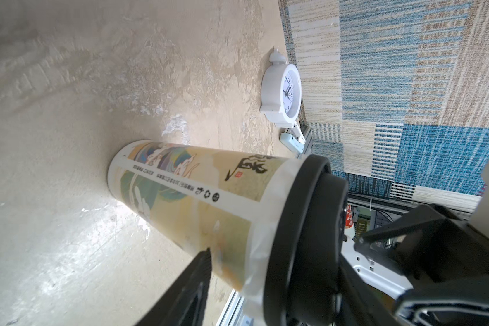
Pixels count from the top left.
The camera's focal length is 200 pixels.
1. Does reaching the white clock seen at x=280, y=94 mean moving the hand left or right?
Right
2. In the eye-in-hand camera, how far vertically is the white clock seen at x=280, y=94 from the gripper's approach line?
Up: 15mm
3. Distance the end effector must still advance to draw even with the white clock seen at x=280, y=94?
291mm
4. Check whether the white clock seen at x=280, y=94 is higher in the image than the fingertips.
Yes
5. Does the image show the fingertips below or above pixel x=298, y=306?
Above
